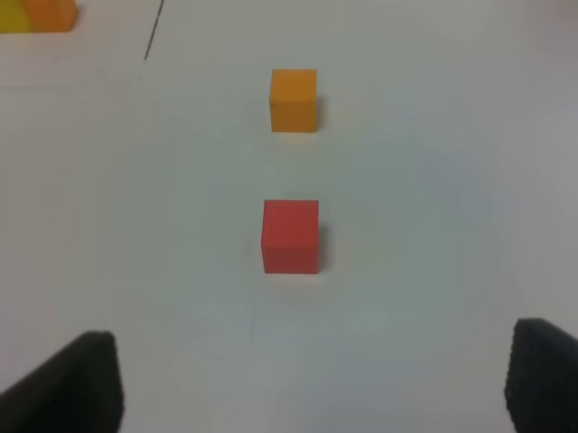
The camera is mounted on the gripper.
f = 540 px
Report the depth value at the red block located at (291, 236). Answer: Looks like 15in.
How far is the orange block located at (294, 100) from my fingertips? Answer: My estimate: 15in.
